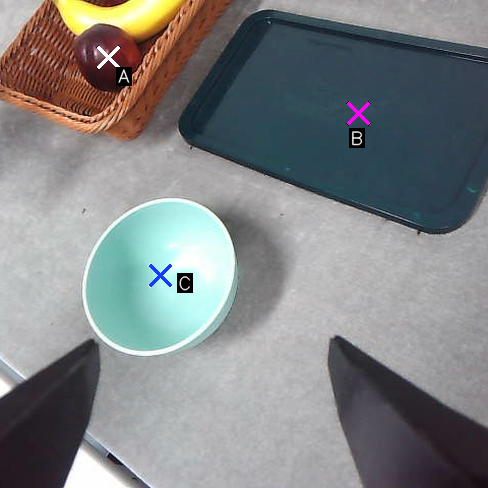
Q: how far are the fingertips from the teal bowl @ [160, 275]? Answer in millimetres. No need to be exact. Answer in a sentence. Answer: It measures 261 mm.
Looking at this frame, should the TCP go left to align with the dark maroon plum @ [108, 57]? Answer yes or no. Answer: yes
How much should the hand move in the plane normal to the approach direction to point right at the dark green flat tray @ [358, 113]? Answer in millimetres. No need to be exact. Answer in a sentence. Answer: Shift it 121 mm right and 34 mm up.
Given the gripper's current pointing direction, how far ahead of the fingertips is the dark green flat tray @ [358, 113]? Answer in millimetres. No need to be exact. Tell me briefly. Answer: The dark green flat tray @ [358, 113]: 294 mm.
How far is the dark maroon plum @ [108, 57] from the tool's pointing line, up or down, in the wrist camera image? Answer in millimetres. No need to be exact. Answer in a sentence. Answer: I'd say 78 mm up.
